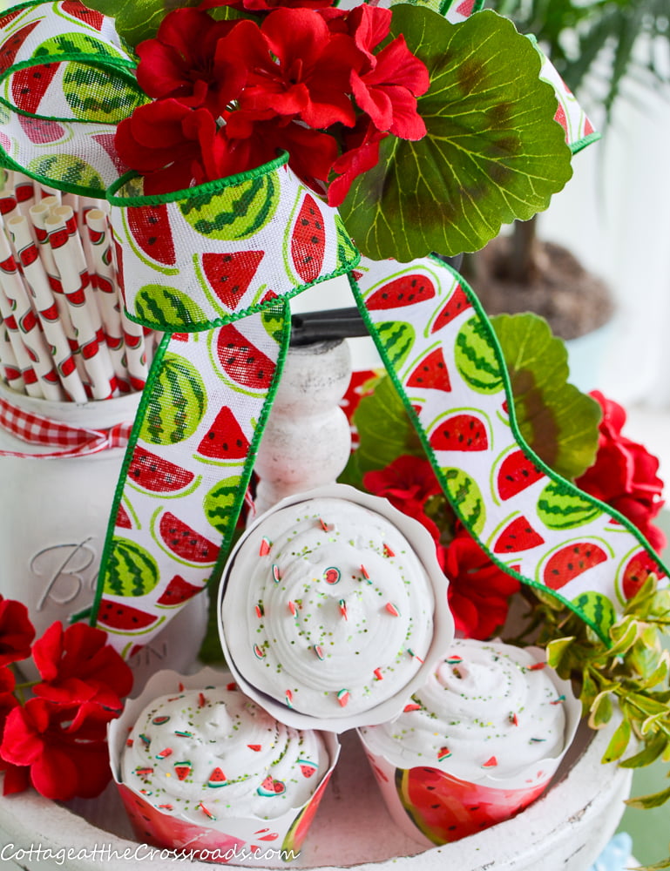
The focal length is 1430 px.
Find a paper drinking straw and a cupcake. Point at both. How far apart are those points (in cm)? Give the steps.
Paper drinking straw: at (79, 302), depth: about 45.9 cm
Cupcake: at (333, 610), depth: about 43.5 cm
Gap in the image plane: about 12.6 cm
Depth gap = 45.9 - 43.5 = 2.4 cm
Total distance = sqrt(gap in the image plane^2 + depth gap^2) = sqrt(12.6^2 + 2.4^2) = 12.8 cm
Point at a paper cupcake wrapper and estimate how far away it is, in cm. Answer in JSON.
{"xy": [430, 657], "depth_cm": 44.6}
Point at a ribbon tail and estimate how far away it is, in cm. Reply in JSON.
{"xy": [186, 471], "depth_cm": 45.7}
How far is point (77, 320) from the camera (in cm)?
46.1
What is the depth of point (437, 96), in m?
0.411
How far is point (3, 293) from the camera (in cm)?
46.1
